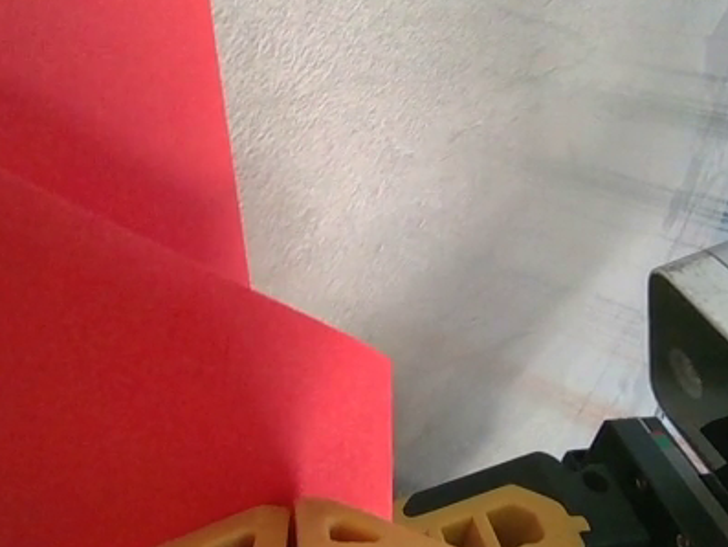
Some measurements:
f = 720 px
Q1. which of the point at (455, 136) and the point at (481, 358) does the camera see from farther away
A1. point at (481, 358)

Q2. Report the depth value at the point at (389, 175). Measure in inches. A rough figure will do. Digits only.
A2. 5

Q3. The point at (411, 443) nearer to the lens than the point at (719, 424)?
A3. nope

Q4. How far off is the point at (424, 142) from whoever took this picture (inches)? A rough figure will do. Digits only.
A4. 5

Q5. Give me the direct distance from the point at (481, 358) to the point at (719, 424). Measure in inches. A rough figure will do. Digits only.
A5. 3

Q6. Under 2 in from the camera, the point at (112, 245)?
A6. nope

